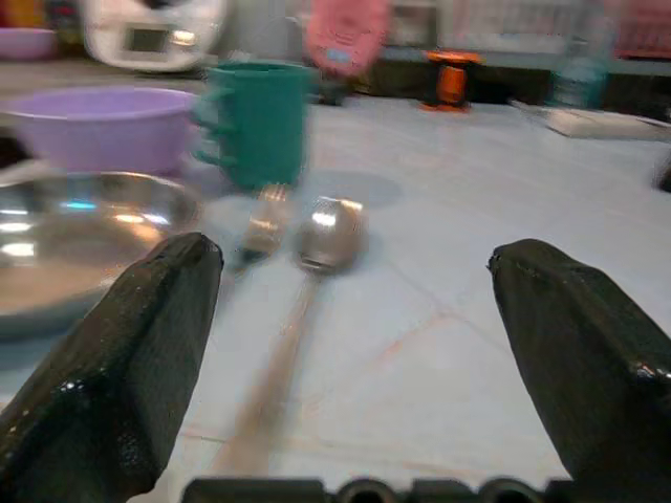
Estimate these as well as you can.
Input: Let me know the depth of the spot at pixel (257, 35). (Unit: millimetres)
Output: around 875 mm
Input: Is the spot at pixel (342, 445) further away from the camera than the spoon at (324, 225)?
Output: no
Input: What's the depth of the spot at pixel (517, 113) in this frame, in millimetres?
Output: around 666 mm
